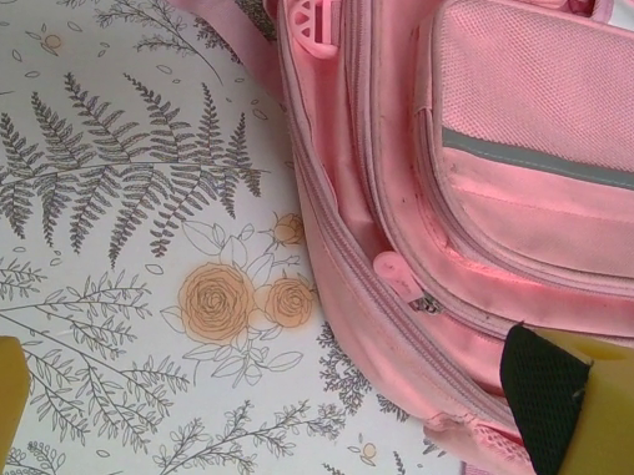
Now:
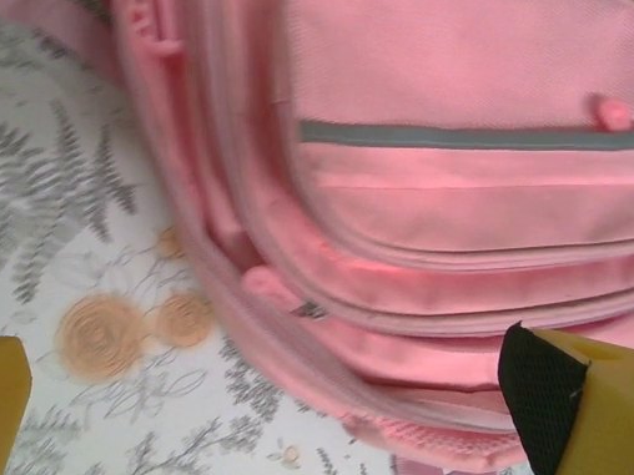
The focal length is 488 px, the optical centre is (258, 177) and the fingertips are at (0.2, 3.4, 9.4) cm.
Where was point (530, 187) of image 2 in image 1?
out of view
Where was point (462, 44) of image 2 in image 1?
[585, 87]
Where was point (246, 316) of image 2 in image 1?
[368, 297]
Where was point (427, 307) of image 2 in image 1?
[539, 319]
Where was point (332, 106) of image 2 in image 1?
[470, 121]
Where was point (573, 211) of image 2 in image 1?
out of view
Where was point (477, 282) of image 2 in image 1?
[588, 304]
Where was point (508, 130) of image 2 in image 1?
[623, 171]
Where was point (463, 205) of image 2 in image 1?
[581, 230]
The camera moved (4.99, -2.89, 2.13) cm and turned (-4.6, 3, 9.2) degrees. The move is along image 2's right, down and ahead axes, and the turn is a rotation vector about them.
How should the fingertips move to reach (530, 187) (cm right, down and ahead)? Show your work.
In image 1: out of view, so can't triangulate
Depth ~ 22.3 cm
Right of the camera = (x - centre x) * depth / focal length = (530 - 258) * 22.3 / 488 = 12.4 cm
Down from the camera = (y - centre y) * depth / focal length = (187 - 177) * 22.3 / 488 = 0.5 cm
From the fingertips = (right, down, depth) - fingertips = (12.4, 0.5, 22.3) - (0.2, 3.4, 9.4) = (12.2, -2.9, 12.9) cm
Between the fingers? no
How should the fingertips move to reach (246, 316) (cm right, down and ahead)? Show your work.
In image 1: (368, 297)
Lens distortion: small
Without the rotation = (368, 297) rotated by (4.6, -3, -9.2) degrees = (354, 239)
Disparity in x = 354 - 246 = 108 px
Pixels from centre = 354 - 258 = 96 px
Depth = (focal length * move right - pixels from centre * move ahead) / disparity = (488 * 4.99 - 96 * 2.13) / 108 = (2435.12 - 204.48) / 108 = 2230.64 / 108 = 20.7 cm
Right of the camera = (x - centre x) * depth / focal length = (246 - 258) * 20.7 / 488 = -0.5 cm
Down from the camera = (y - centre y) * depth / focal length = (316 - 177) * 20.7 / 488 = 5.9 cm
From the fingertips = (right, down, depth) - fingertips = (-0.5, 5.9, 20.7) - (0.2, 3.4, 9.4) = (-0.7, 2.5, 11.3) cm
Between the fingers? no
